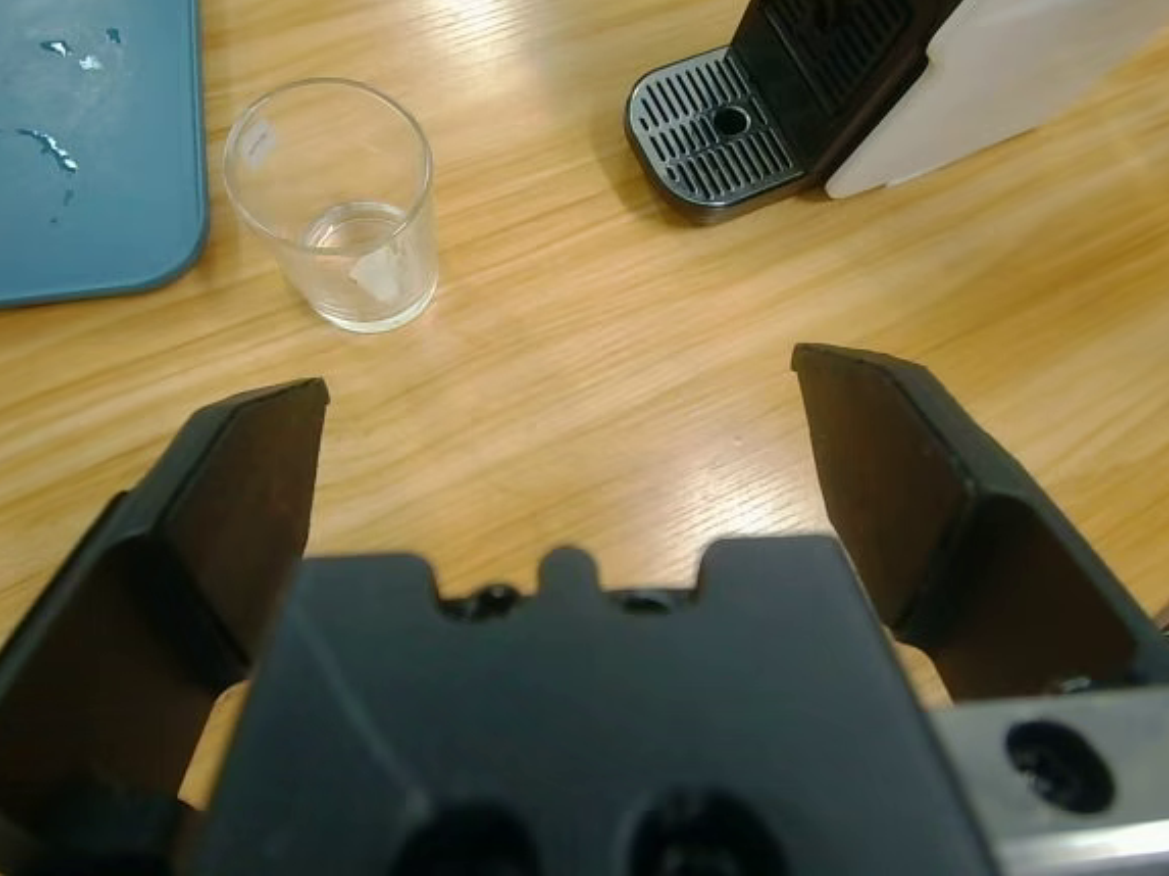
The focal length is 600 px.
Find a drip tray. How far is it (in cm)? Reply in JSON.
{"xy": [710, 146], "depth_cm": 30.6}
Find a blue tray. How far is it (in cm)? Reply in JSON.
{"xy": [43, 141], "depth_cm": 28.8}
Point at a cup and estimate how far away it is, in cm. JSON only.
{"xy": [325, 160], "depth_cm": 27.4}
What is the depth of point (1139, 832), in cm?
4.1
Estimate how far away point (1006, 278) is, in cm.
34.3
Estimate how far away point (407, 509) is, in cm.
27.4
